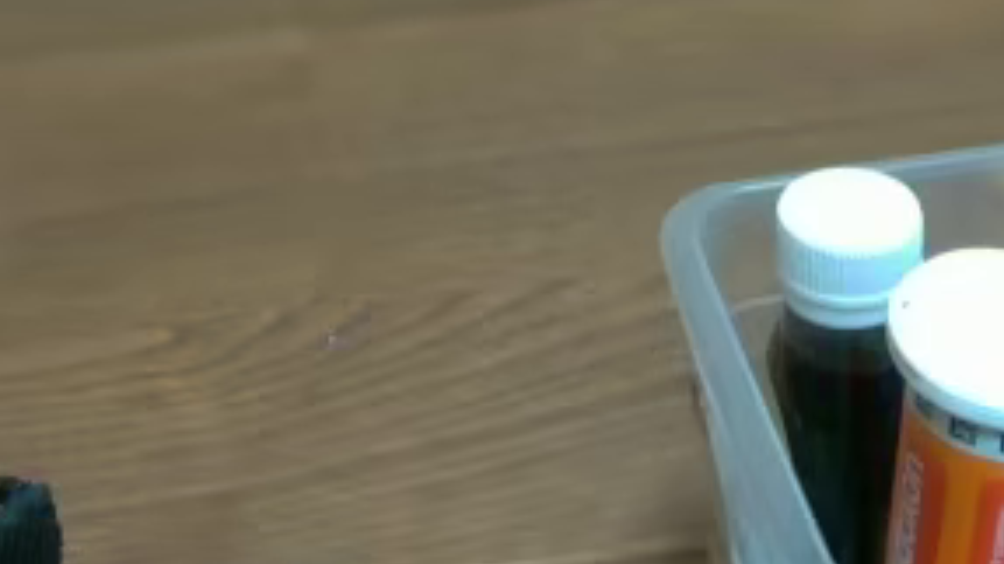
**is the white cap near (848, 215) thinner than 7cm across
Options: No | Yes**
Yes

